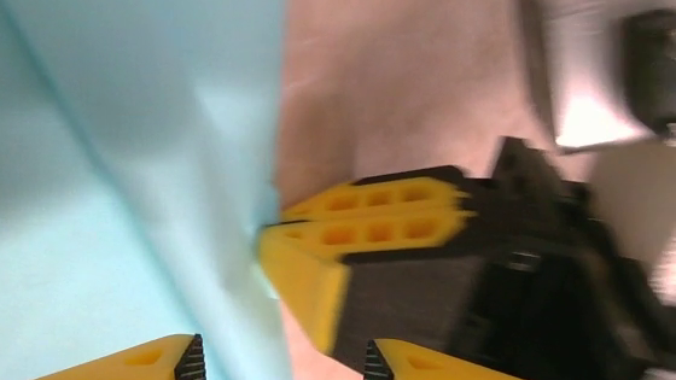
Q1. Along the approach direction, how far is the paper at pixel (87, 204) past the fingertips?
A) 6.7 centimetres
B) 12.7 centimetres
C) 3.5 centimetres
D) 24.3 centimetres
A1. C)

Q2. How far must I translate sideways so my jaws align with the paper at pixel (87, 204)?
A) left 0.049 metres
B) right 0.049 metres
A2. A)

